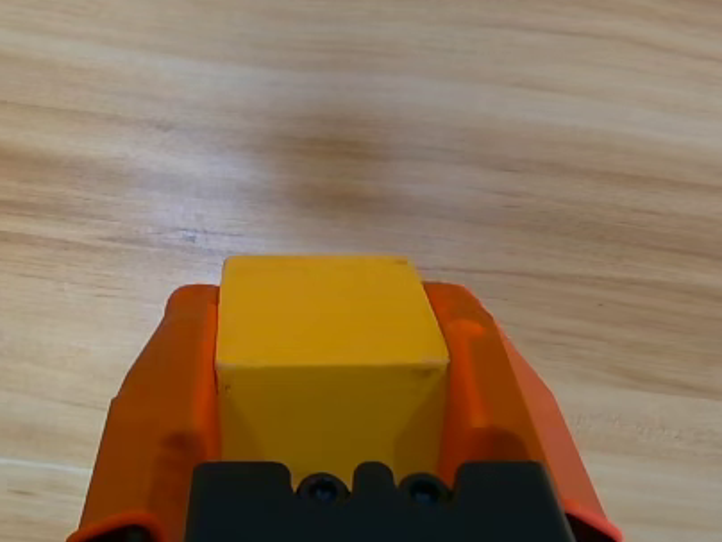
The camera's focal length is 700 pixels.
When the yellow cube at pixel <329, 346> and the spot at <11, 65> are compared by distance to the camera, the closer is the yellow cube at pixel <329, 346>.
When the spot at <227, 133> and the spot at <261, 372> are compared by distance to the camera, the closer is the spot at <261, 372>.
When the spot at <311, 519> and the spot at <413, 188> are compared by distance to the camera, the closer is the spot at <311, 519>.
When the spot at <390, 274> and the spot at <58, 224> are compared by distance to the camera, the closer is the spot at <390, 274>.
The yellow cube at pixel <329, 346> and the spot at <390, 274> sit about 0.026 m from each other.
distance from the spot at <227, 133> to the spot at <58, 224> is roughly 0.069 m
